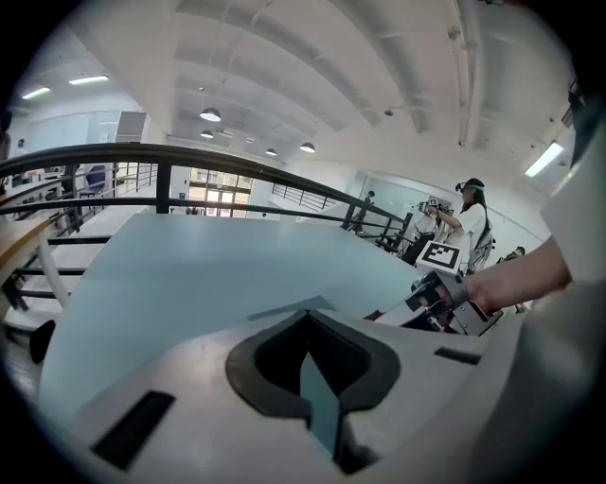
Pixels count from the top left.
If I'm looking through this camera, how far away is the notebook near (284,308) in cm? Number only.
23.2

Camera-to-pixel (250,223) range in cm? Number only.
60.2

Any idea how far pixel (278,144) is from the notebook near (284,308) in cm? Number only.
727.2

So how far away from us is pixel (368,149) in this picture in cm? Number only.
386.0

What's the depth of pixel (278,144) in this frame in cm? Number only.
583.0

